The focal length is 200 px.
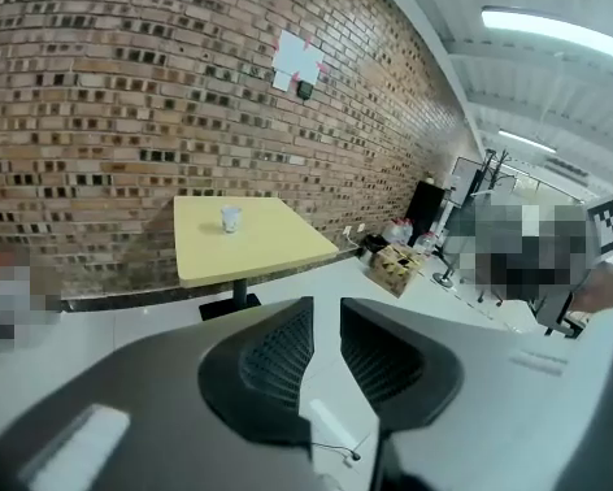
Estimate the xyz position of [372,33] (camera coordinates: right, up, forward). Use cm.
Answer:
(43.9, 145.8, 82.1)

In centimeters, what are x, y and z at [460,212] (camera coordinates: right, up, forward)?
(220.8, 39.5, 231.2)

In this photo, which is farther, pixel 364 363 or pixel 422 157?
pixel 422 157

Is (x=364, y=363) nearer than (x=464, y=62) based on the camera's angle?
Yes

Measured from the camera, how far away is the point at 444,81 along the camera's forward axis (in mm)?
1551

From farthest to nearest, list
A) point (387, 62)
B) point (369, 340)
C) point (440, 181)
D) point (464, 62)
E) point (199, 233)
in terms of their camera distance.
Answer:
point (440, 181), point (464, 62), point (387, 62), point (199, 233), point (369, 340)

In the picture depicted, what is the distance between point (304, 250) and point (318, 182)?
2.524 ft

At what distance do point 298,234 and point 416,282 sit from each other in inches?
72.46

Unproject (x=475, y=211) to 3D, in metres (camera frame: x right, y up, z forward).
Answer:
(2.333, 0.379, 2.122)

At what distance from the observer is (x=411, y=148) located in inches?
72.92

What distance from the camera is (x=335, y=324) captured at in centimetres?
141.0

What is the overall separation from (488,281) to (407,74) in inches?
109.81

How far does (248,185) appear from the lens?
1.082 metres

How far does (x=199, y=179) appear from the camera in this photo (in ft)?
2.973

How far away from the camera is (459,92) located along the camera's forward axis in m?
1.880

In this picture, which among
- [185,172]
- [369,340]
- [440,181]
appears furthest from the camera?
[440,181]

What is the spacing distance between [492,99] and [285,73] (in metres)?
3.861

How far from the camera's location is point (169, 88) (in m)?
0.579

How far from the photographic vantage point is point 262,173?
3.569ft

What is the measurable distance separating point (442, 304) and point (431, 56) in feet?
8.856

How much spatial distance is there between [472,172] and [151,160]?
13.979 ft

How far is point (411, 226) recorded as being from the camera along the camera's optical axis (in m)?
2.363

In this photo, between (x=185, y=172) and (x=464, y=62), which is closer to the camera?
(x=185, y=172)
